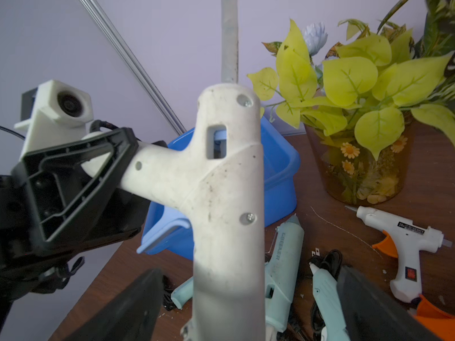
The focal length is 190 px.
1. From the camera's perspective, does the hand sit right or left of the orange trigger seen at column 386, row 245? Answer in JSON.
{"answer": "left"}
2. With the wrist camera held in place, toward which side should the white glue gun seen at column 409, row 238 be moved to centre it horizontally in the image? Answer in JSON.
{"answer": "left"}
